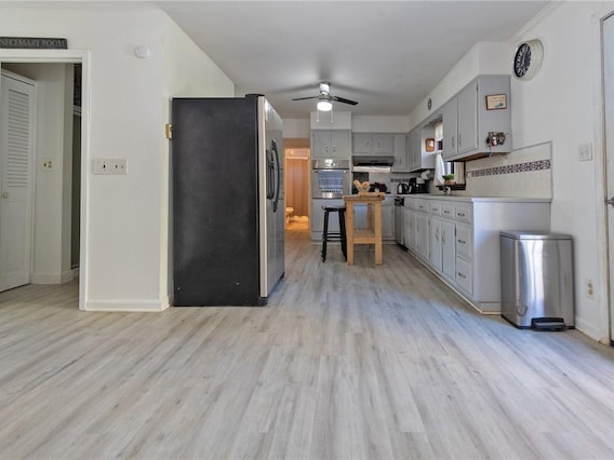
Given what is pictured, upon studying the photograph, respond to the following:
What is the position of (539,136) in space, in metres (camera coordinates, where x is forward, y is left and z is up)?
(2.95, -1.93, 0.77)

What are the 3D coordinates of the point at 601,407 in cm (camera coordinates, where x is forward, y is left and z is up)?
(148, -122, -74)

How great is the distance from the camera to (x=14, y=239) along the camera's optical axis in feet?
12.3

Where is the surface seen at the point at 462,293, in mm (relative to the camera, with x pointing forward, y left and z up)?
(3199, -1387, -565)

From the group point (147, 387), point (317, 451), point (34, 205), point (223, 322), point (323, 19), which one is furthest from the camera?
point (34, 205)

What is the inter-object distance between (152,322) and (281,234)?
1612 mm

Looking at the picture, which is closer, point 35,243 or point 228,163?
point 228,163

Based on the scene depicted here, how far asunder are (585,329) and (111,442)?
9.04 feet

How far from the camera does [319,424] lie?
54.8 inches

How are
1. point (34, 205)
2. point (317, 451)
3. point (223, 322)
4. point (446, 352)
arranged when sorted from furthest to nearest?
point (34, 205)
point (223, 322)
point (446, 352)
point (317, 451)

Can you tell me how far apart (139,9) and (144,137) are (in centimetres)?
103

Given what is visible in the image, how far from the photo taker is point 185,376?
1802 millimetres

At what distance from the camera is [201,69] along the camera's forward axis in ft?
12.5

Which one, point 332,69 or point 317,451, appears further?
point 332,69

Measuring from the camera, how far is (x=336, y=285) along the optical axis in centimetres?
371

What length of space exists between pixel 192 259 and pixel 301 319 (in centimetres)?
106

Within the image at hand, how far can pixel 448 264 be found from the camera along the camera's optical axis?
11.6ft

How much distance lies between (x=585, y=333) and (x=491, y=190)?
6.17 ft

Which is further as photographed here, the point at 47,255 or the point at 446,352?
the point at 47,255

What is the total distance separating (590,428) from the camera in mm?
1344

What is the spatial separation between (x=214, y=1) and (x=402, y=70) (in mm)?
2556

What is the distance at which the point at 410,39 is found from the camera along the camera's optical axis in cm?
355

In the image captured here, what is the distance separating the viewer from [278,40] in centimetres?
358
